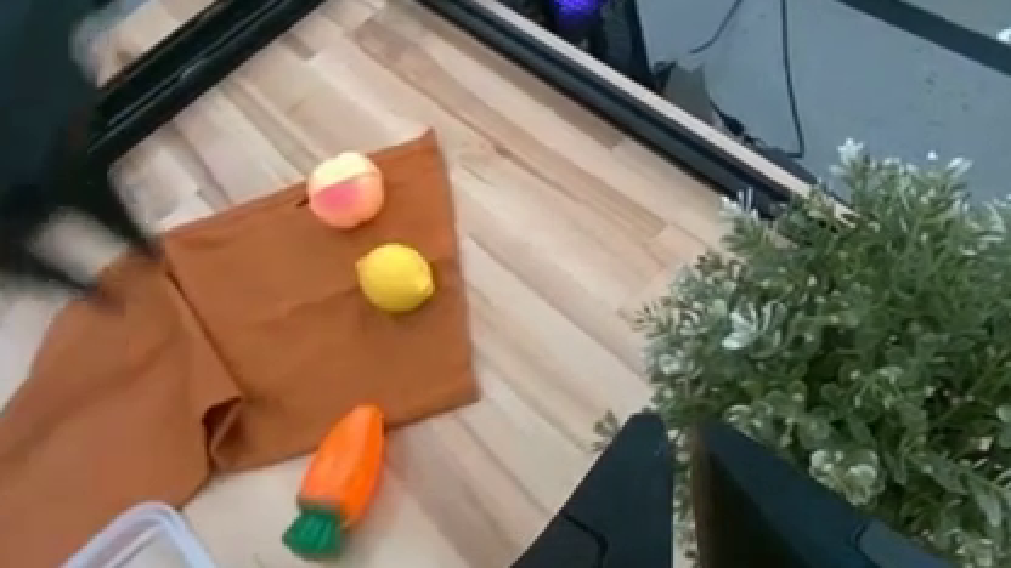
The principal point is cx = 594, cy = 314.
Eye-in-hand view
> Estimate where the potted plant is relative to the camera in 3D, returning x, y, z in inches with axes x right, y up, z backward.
(3.7, -0.2, -9.5)
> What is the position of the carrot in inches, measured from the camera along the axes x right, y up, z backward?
(-5.4, -3.5, -17.5)
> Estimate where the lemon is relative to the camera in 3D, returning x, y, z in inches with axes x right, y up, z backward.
(-4.9, 1.2, -19.9)
